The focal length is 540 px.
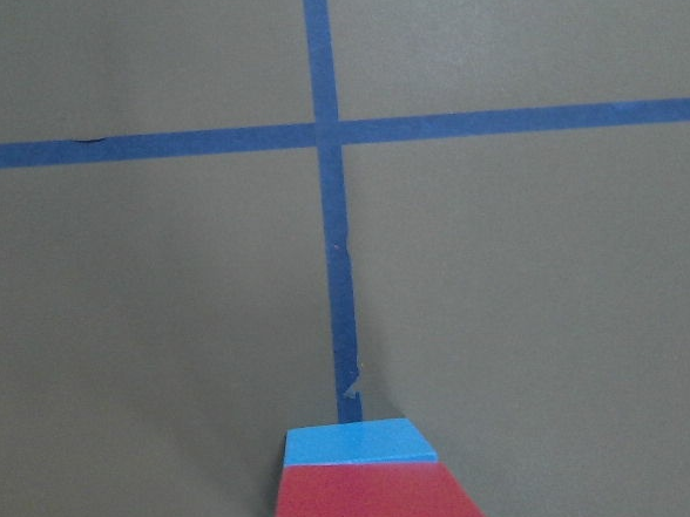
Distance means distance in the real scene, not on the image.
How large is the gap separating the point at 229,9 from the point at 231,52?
18 mm

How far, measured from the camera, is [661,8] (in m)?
0.236

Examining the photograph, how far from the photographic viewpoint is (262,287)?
219 mm

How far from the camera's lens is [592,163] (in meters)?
0.230

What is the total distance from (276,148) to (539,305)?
126 mm

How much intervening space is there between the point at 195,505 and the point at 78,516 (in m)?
0.045

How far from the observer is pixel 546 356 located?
0.736 ft

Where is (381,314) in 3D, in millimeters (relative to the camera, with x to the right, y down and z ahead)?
(15, 23, 221)

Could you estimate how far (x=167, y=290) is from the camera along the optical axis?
21.6 cm

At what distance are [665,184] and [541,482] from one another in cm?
13.4

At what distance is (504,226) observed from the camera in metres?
0.226

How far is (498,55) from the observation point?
23.0 cm

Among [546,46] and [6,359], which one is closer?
[6,359]

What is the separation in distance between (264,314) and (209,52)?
110mm

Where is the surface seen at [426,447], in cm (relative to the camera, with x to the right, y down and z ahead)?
(2.7, 6.2, 17.9)

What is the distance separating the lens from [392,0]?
0.749ft

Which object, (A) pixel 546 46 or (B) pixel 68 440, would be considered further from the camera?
(A) pixel 546 46

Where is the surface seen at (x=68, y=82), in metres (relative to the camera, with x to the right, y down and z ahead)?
(-0.112, -0.071, 0.218)

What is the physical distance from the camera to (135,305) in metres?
0.215

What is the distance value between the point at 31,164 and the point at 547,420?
9.15 inches
